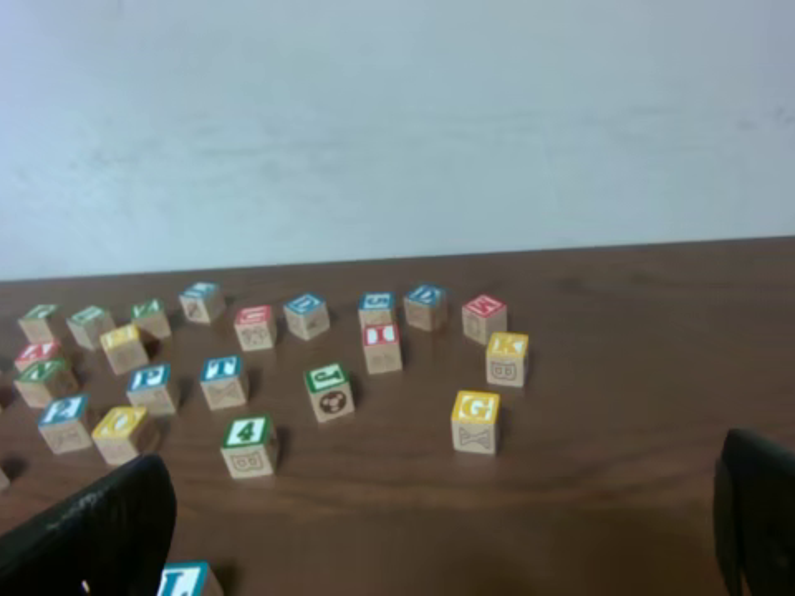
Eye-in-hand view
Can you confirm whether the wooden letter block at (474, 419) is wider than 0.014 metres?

yes

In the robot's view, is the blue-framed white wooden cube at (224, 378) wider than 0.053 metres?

no

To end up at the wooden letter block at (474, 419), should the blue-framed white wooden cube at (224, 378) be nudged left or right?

right

